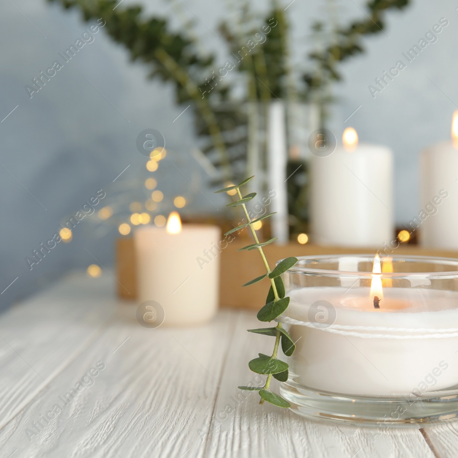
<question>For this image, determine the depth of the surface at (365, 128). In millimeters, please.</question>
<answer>Roughly 847 millimetres.</answer>
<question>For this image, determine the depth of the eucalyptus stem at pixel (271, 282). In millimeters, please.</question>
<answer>Roughly 348 millimetres.</answer>
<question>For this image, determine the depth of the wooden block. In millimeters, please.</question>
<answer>Roughly 602 millimetres.</answer>
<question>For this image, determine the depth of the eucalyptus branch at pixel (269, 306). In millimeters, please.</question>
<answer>Roughly 347 millimetres.</answer>
